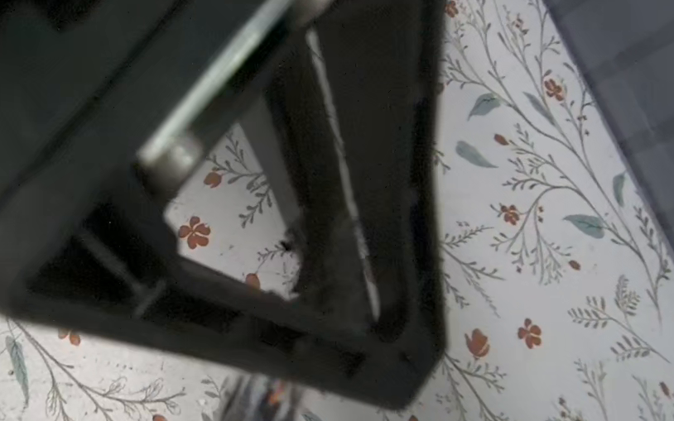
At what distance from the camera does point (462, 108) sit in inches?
16.42

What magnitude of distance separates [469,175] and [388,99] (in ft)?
1.09

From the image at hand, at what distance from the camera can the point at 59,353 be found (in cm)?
22.7

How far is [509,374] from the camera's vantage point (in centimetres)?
36.4

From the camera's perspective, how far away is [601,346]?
0.41m

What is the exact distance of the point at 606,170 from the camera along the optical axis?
470 mm

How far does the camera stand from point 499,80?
445 millimetres

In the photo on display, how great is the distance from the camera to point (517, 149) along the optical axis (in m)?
0.43

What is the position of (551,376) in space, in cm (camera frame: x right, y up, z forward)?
(11.7, -9.3, 38.1)

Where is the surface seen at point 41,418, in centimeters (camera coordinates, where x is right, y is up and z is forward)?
(-12.6, -8.5, 21.4)

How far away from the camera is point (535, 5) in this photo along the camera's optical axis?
0.49 metres

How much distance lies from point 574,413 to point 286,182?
1.089 ft

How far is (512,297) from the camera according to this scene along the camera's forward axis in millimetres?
385

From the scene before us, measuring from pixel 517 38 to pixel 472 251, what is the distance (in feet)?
0.56

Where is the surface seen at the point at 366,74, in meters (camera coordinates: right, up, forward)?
(0.003, 0.016, 0.077)

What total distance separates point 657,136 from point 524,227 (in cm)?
15.8

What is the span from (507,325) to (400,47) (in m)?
0.33
